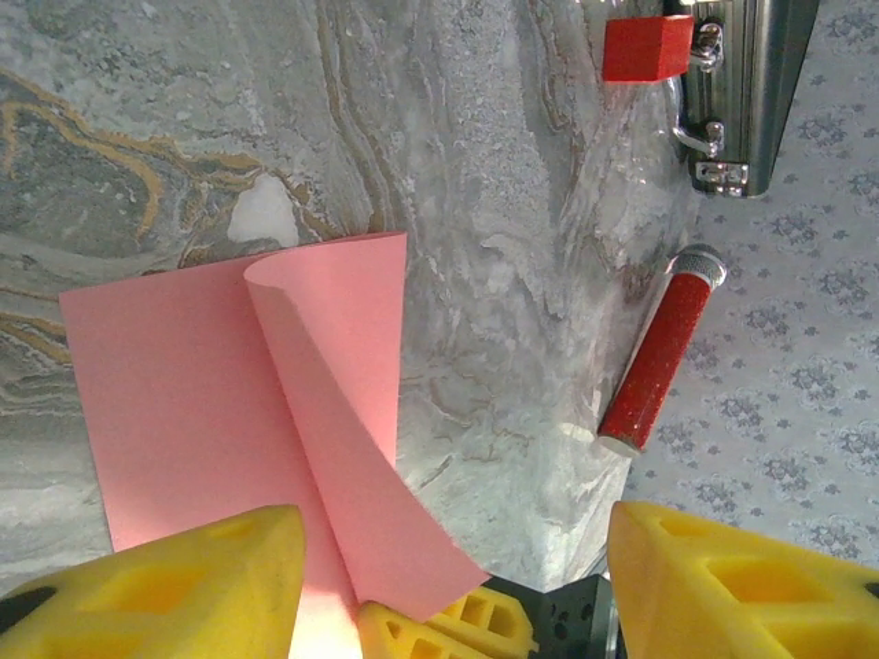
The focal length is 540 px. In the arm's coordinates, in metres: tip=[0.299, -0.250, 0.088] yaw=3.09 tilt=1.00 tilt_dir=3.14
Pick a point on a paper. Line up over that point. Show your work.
Paper: at (239, 380)
Where the gripper would land: (198, 408)
Offset right in the image ≈ 0.012 m
Offset up in the image ≈ 0.003 m
Image right, in the arm's axes = (cos(yaw), sin(yaw)) = (cos(3.09), sin(3.09)) = (-0.999, 0.052)
Image up, in the arm's axes = (-sin(yaw), cos(yaw)) = (-0.052, -0.999)
Move = offset right · image right + offset up · image up = 0.012 · (-0.999, 0.052) + 0.003 · (-0.052, -0.999) = (-0.012, -0.002) m
New position = tip + move = (0.299, -0.250) + (-0.012, -0.002) = (0.287, -0.252) m
Distance to move = √((-0.012)² + (-0.002)²) = 0.012 m
Already lined up (within 0.02 m)? 0.012 < 0.02, so yes
